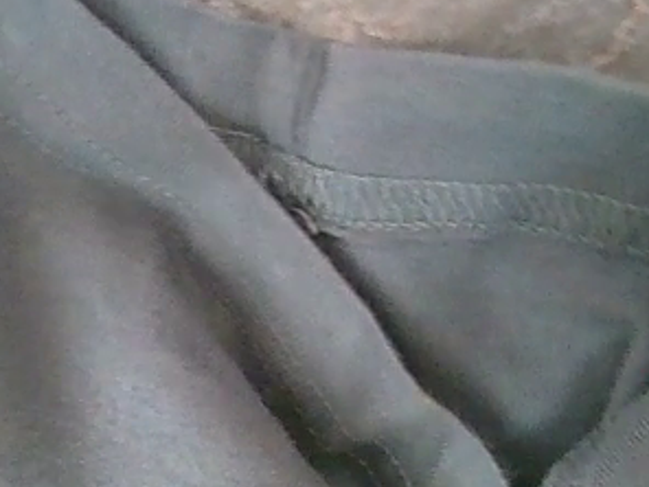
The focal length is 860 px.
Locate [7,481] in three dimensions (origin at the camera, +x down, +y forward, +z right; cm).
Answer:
(3.2, 11.0, -4.3)

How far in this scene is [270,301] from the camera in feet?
0.425

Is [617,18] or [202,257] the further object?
[202,257]

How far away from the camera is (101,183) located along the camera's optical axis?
0.435ft

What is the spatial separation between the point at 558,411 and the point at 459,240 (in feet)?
0.091

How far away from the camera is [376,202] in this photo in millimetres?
123

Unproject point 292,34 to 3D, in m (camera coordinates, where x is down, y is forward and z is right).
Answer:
(-0.028, 0.120, -0.005)

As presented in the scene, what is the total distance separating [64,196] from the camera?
5.10 inches

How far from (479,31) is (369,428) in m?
0.057

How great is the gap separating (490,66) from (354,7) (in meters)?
0.019

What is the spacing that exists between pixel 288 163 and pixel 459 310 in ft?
0.104

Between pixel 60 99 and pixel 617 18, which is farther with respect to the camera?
pixel 60 99

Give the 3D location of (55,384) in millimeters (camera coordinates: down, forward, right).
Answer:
(20, 116, -38)

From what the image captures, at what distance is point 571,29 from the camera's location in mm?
111

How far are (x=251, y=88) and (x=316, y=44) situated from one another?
11 mm

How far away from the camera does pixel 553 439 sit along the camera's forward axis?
124 millimetres

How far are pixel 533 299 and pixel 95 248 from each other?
63 mm

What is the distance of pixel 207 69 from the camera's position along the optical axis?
0.410ft

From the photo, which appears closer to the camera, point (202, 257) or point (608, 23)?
point (608, 23)

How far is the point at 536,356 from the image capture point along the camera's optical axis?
0.400ft

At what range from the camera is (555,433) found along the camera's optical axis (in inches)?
4.87
